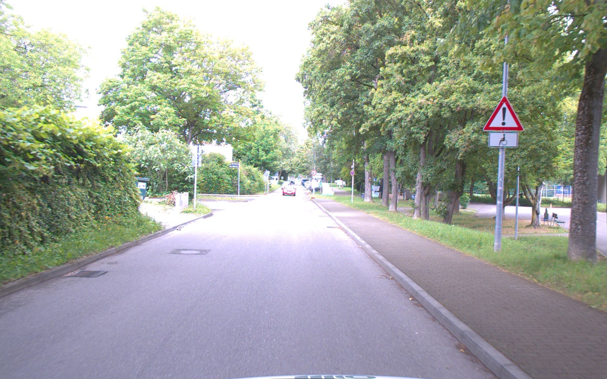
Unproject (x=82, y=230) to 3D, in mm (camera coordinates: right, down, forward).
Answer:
(-4814, 896, 10877)

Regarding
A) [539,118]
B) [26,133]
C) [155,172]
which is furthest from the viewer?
[155,172]

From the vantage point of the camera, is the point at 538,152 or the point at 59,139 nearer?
the point at 59,139

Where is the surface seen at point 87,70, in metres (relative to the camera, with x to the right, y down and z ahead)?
(-15.76, -7.89, 36.45)

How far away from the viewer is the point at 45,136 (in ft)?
31.3

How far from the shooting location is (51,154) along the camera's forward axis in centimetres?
913

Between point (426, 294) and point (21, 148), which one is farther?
point (21, 148)

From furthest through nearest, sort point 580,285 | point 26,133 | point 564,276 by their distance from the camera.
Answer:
point 26,133 → point 564,276 → point 580,285

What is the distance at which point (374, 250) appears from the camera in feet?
37.4

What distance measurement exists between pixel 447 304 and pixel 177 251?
23.1 ft

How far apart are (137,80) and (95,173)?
2863cm

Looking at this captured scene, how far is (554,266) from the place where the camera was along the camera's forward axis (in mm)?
8448

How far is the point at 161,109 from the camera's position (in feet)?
116

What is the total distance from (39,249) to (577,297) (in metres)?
8.29

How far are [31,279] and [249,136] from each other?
120 feet

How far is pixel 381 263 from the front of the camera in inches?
405

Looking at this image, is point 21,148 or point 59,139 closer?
point 21,148

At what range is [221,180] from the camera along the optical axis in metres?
53.2

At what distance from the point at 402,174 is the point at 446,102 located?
8996 mm

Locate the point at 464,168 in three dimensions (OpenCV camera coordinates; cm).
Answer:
(673, -76, 2195)

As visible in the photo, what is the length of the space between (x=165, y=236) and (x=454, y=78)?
11.7m

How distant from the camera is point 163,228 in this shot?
14.9 meters

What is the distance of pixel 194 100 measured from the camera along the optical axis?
1542 inches
